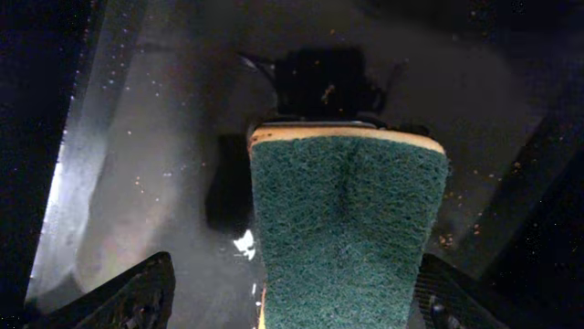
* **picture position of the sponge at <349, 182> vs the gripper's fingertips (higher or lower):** higher
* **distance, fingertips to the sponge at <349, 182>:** 3.7 cm
